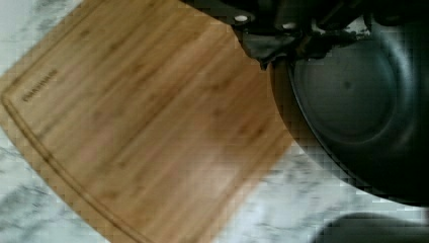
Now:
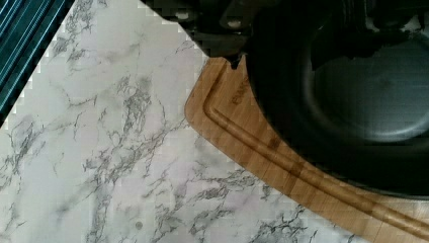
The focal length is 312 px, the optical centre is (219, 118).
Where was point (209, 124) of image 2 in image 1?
[2, 109]
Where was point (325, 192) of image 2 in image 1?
[58, 175]
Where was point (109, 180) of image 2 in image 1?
out of view
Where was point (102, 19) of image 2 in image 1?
out of view
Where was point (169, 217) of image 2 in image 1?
out of view
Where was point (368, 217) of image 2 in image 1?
[77, 195]
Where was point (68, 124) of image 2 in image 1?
out of view
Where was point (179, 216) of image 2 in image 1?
out of view
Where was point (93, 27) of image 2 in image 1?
out of view
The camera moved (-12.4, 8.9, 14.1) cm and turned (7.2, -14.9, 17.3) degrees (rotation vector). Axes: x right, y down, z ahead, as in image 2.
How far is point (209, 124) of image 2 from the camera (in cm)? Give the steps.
Match in image 1: (2, 109)
Lens distortion: small
Corrected for the turn = (2, 109) rotated by (-7.2, 14.9, -17.3) degrees = (114, 193)
Disparity in x = 114 - 209 = -95 px
Pixels from centre = 114 - 219 = -105 px
Depth = (focal length × move right - pixels from centre × move ahead) / disparity = (312 × (-12.4) - (-105) × 14.1) / (-95) = (-3868.8 - (-1480.5)) / (-95) = -2388.3 / (-95) = 25.1 cm
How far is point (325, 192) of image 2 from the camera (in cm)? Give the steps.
Match in image 1: (58, 175)
Lens distortion: small
Corrected for the turn = (58, 175) rotated by (-7.2, 14.9, -17.3) degrees = (173, 242)
Disparity in x = 173 - 325 = -152 px
Pixels from centre = 173 - 219 = -46 px
Depth = (focal length × move right - pixels from centre × move ahead) / disparity = (312 × (-12.4) - (-46) × 14.1) / (-152) = (-3868.8 - (-648.6)) / (-152) = -3220.2 / (-152) = 21.2 cm
